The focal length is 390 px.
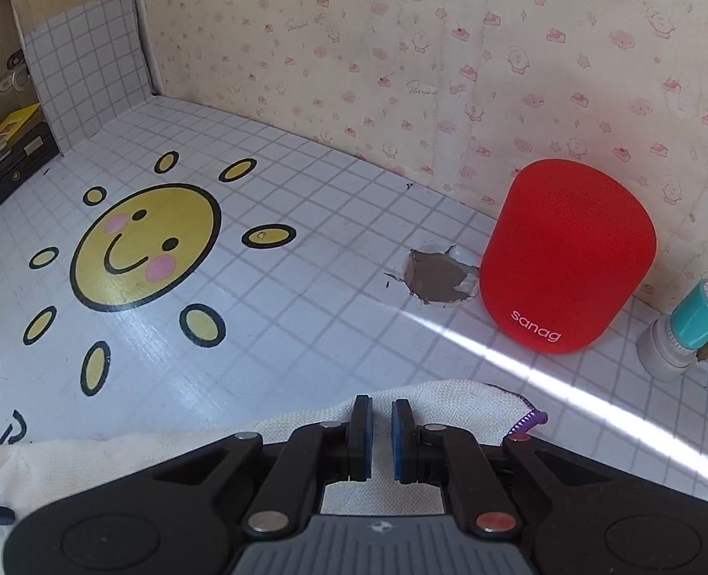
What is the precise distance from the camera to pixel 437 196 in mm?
254

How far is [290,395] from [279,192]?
0.148 metres

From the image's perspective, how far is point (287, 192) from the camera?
25.8 centimetres

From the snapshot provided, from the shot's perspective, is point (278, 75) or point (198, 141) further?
point (198, 141)

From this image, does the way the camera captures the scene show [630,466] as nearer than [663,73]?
No

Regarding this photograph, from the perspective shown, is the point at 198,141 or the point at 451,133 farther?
the point at 198,141

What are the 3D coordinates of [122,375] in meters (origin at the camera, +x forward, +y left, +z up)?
(0.172, 0.121, -0.043)

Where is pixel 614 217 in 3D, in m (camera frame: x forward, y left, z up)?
(0.130, -0.104, 0.031)

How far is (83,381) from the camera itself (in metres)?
0.168

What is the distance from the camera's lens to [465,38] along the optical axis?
0.482ft

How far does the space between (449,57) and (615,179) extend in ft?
0.322

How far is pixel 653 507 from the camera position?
4.6 cm

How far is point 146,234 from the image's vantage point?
23.6 centimetres

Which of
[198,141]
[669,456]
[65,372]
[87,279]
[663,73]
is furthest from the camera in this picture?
[198,141]

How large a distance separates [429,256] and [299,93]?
0.136m

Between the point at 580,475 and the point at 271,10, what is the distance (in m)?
0.270

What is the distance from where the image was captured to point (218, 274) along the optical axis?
0.699 ft

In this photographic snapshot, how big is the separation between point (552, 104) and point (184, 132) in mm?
310

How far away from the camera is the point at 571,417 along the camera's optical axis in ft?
0.509

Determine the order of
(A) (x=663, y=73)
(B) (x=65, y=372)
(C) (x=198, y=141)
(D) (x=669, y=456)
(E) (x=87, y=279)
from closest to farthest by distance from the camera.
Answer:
(A) (x=663, y=73) < (D) (x=669, y=456) < (B) (x=65, y=372) < (E) (x=87, y=279) < (C) (x=198, y=141)

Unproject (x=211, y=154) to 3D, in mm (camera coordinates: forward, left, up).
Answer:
(293, 118, 110)

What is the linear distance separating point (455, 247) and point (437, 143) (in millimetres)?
63

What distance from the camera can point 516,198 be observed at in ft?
0.453
